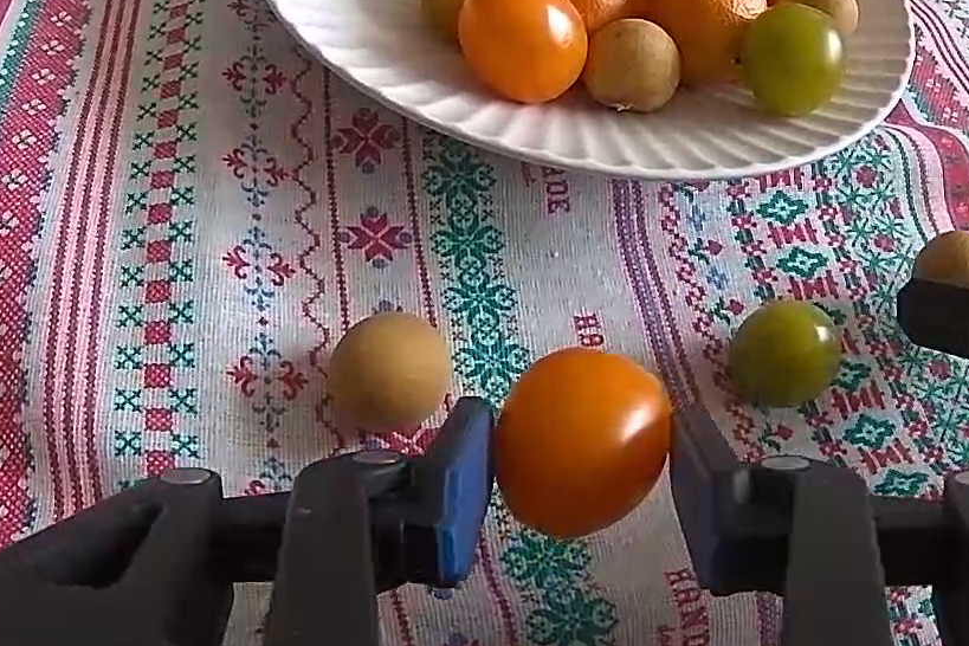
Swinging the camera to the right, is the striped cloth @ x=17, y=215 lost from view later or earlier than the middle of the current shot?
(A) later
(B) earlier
B
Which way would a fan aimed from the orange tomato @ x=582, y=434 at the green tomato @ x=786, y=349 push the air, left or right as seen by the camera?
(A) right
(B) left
A
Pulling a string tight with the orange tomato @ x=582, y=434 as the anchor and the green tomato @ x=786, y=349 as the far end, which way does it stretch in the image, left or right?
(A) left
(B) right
B
